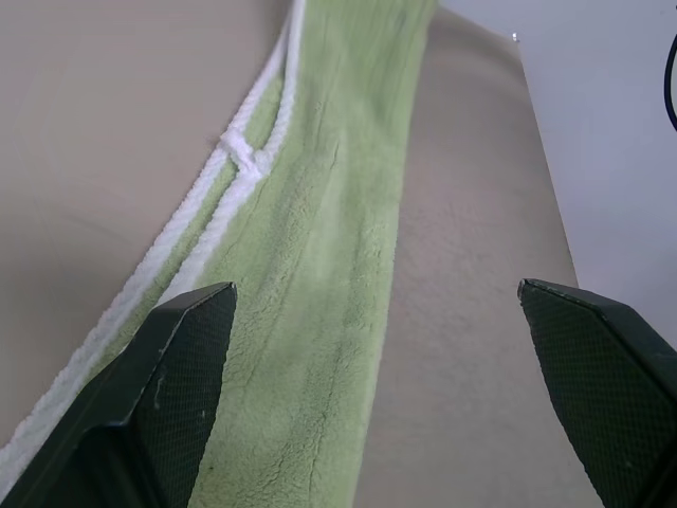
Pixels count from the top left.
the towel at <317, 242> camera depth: 23.0 centimeters
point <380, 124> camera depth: 31.1 centimeters
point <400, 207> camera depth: 27.5 centimeters
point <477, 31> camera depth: 52.8 centimeters
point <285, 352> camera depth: 18.7 centimeters
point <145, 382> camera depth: 6.0 centimeters
